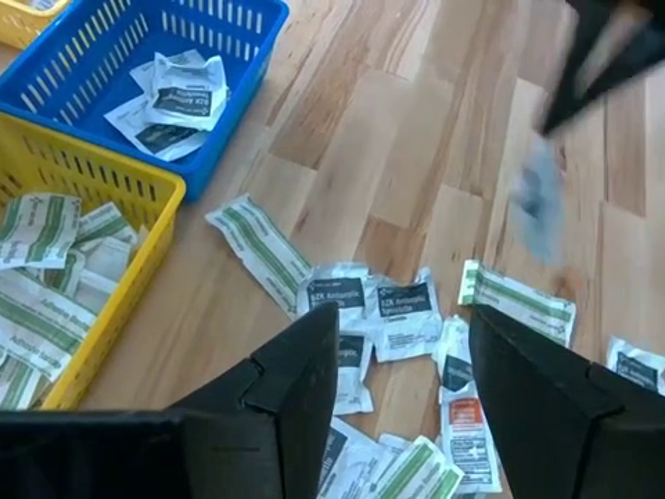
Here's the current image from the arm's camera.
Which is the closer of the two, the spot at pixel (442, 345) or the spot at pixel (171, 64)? The spot at pixel (442, 345).
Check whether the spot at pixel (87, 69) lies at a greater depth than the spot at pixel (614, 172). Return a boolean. False
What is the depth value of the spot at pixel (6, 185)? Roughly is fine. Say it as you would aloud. Twenty-seven centimetres.
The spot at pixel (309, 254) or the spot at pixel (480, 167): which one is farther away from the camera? The spot at pixel (480, 167).
